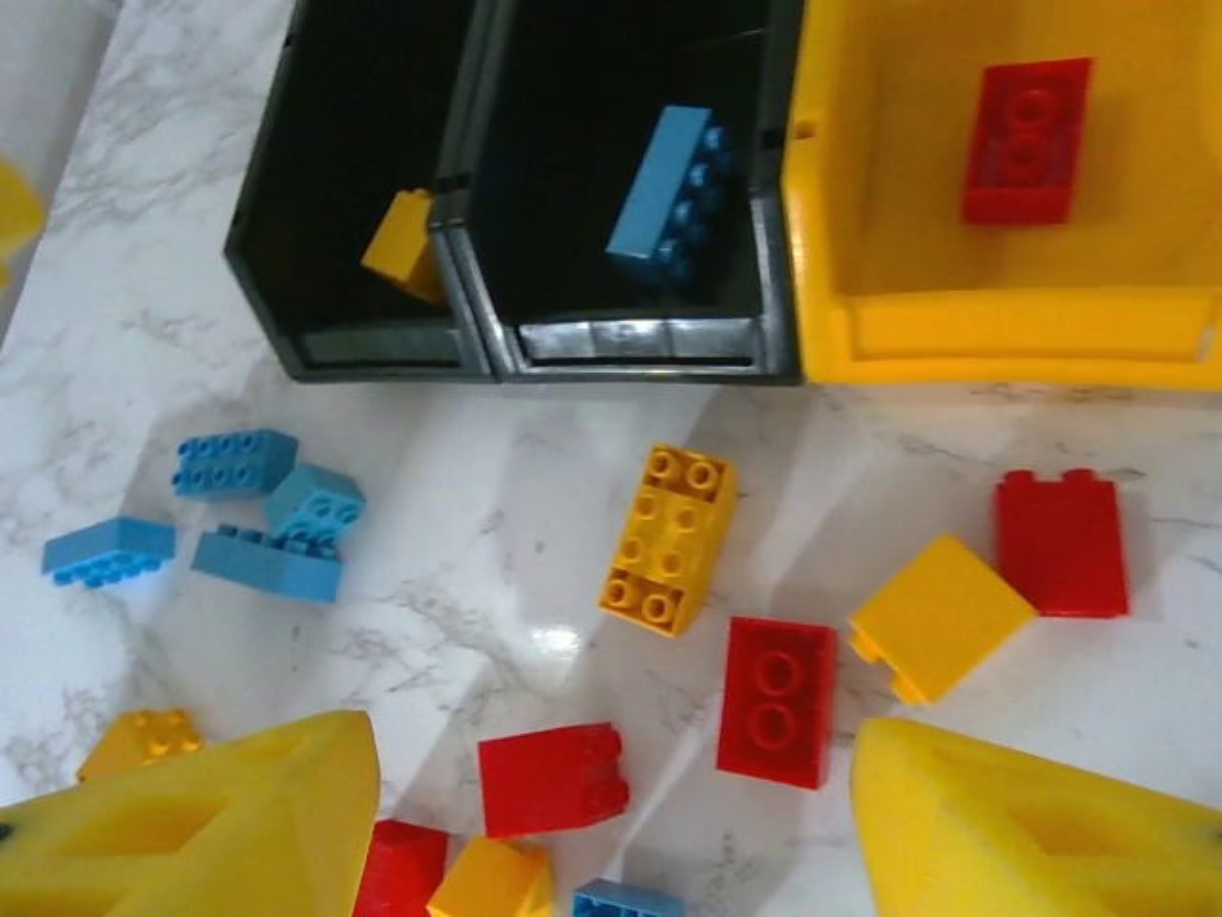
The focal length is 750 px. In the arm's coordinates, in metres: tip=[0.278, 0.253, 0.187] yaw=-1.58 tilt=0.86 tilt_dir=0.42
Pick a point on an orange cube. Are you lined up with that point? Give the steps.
Orange cube: pixel (942, 616)
Going straight down, the gripper lands at: (839, 735)
Gap right in the picture ≈ 0.034 m
Gap up in the picture ≈ 0.031 m
Picture right, in the arm's axes = (cos(yaw), sin(yaw)) = (cos(-1.58), sin(-1.58)) = (-0.009, -1.000)
Picture up, in the arm's axes = (-sin(yaw), cos(yaw)) = (1.000, -0.009)
Move = gap right × picture right + gap up × picture up = 0.034 × (-0.009, -1.000) + 0.031 × (1.000, -0.009) = (0.031, -0.034) m
Goal = tip + move = (0.278, 0.253) + (0.031, -0.034) = (0.309, 0.219) m
Length of the move = √(0.031² + (-0.034)²) = 0.046 m
Lined up (within 0.02 m)? 0.046 ≥ 0.02, so no
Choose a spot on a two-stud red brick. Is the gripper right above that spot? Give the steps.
Two-stud red brick: pixel (778, 700)
Going straight down, the gripper lands at: (839, 735)
Gap right in the picture ≈ -0.018 m
Gap up in the picture ≈ 0.010 m
Picture right, in the arm's axes = (cos(yaw), sin(yaw)) = (cos(-1.58), sin(-1.58)) = (-0.009, -1.000)
Picture up, in the arm's axes = (-sin(yaw), cos(yaw)) = (1.000, -0.009)
Move = gap right × picture right + gap up × picture up = -0.018 × (-0.009, -1.000) + 0.010 × (1.000, -0.009) = (0.010, 0.018) m
Goal = tip + move = (0.278, 0.253) + (0.010, 0.018) = (0.288, 0.271) m
Length of the move = √(0.010² + 0.018²) = 0.021 m
Lined up (within 0.02 m)? 0.021 ≥ 0.02, so no
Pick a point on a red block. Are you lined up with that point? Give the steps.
Red block: pixel (1062, 543)
Going straight down, the gripper lands at: (839, 735)
Gap right in the picture ≈ 0.068 m
Gap up in the picture ≈ 0.052 m
Picture right, in the arm's axes = (cos(yaw), sin(yaw)) = (cos(-1.58), sin(-1.58)) = (-0.009, -1.000)
Picture up, in the arm's axes = (-sin(yaw), cos(yaw)) = (1.000, -0.009)
Move = gap right × picture right + gap up × picture up = 0.068 × (-0.009, -1.000) + 0.052 × (1.000, -0.009) = (0.051, -0.068) m
Goal = tip + move = (0.278, 0.253) + (0.051, -0.068) = (0.329, 0.185) m
Length of the move = √(0.051² + (-0.068)²) = 0.085 m
Lined up (within 0.02 m)? 0.085 ≥ 0.02, so no
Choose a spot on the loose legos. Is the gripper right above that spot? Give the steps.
Loose legos: pixel (138, 740)
Going straight down, the gripper lands at: (839, 735)
Gap right in the picture ≈ -0.306 m
Gap up in the picture ≈ -0.008 m
Picture right, in the arm's axes = (cos(yaw), sin(yaw)) = (cos(-1.58), sin(-1.58)) = (-0.009, -1.000)
Picture up, in the arm's axes = (-sin(yaw), cos(yaw)) = (1.000, -0.009)
Move = gap right × picture right + gap up × picture up = -0.306 × (-0.009, -1.000) + (-0.008) × (1.000, -0.009) = (-0.005, 0.306) m
Goal = tip + move = (0.278, 0.253) + (-0.005, 0.306) = (0.273, 0.559) m
Length of the move = √((-0.005)² + 0.306²) = 0.306 m
Lined up (within 0.02 m)? 0.306 ≥ 0.02, so no
